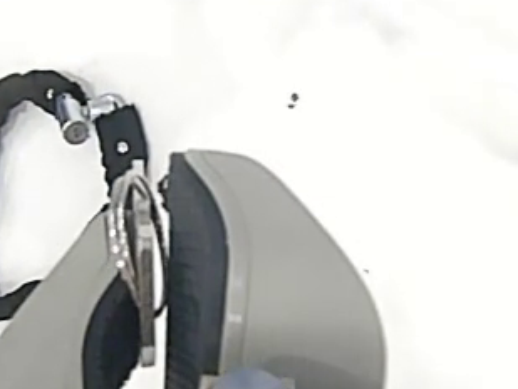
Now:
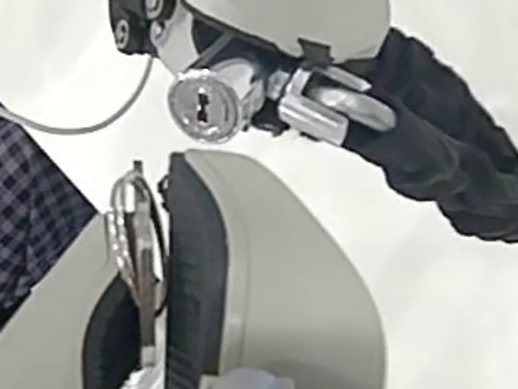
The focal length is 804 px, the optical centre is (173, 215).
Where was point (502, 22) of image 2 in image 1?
[311, 144]
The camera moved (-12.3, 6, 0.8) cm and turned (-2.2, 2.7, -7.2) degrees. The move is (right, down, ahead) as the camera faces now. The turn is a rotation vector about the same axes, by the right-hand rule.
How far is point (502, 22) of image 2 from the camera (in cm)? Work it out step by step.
Same point in image 1: (311, 144)
Lens distortion: too large to triangulate
Estimated depth ≈ 44.3 cm
